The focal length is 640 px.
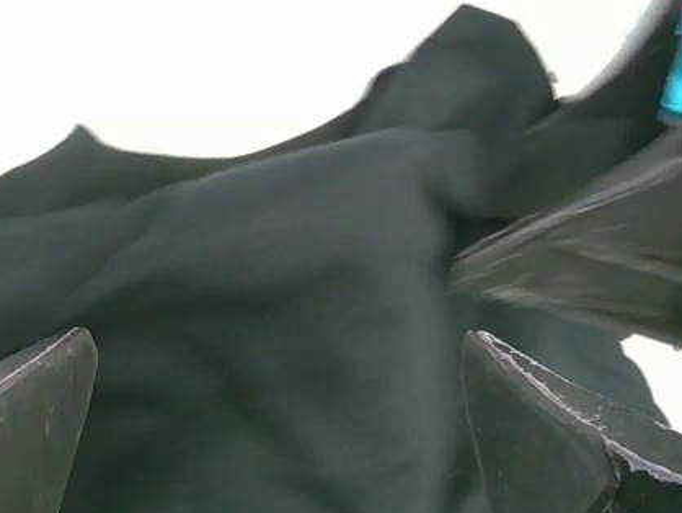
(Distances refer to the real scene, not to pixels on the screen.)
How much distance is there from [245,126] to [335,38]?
0.061 metres

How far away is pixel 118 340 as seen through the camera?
15.2 cm

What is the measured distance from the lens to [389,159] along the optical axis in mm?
204

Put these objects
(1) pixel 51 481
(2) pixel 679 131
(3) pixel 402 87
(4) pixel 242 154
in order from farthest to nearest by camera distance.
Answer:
(3) pixel 402 87
(4) pixel 242 154
(2) pixel 679 131
(1) pixel 51 481

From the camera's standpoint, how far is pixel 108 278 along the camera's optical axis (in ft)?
0.487

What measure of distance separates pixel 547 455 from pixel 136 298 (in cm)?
9.8

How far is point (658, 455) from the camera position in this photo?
8.0cm

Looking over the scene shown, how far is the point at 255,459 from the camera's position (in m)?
0.180

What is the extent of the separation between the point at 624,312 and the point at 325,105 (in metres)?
0.128

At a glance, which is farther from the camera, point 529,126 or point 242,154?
point 529,126

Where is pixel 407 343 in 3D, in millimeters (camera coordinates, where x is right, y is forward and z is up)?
(21, 202, -27)

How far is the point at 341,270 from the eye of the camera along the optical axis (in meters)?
0.186

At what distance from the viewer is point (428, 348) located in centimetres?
20.9

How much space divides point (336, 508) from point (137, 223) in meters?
0.103

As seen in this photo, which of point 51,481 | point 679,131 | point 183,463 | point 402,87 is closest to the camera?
point 51,481

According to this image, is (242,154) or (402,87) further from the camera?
(402,87)

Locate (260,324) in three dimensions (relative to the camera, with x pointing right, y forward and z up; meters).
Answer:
(-0.022, 0.175, -0.019)

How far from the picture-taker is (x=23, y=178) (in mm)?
154

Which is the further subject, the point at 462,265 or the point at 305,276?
the point at 462,265

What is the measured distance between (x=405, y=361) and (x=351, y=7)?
0.485 feet

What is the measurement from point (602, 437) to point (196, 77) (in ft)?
0.554

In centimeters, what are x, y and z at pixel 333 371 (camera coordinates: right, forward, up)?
(-0.2, 18.9, -3.4)

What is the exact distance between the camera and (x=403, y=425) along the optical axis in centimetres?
20.0
